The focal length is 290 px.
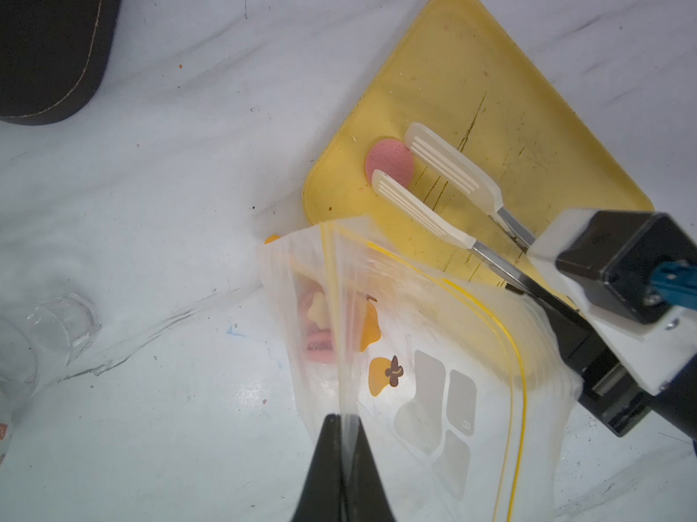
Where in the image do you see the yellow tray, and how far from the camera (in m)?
[470,90], 0.261 m

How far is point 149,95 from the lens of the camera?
0.21 m

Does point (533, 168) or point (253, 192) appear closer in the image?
point (253, 192)

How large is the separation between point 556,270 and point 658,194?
303mm

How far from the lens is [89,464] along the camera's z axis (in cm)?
24.4

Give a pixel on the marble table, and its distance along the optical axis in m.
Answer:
(176, 181), 0.227 m

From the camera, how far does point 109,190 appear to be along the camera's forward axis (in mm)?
218

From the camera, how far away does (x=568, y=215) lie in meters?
0.14

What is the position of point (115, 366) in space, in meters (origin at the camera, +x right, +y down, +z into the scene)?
(-0.196, 0.083, 0.237)

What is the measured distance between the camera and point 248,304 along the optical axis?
0.826 ft

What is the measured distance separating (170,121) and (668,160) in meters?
0.47

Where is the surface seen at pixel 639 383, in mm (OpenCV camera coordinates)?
(139, 55, 146)

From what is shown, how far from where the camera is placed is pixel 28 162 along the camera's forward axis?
0.20 meters

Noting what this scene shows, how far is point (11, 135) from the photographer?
20.1cm

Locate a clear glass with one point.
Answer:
[40,334]

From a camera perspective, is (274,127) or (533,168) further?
(533,168)

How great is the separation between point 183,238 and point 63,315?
9.4cm

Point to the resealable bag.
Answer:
(425, 344)

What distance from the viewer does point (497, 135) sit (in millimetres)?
272

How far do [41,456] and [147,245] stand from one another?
7.65 inches

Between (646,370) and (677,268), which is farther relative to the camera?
(646,370)
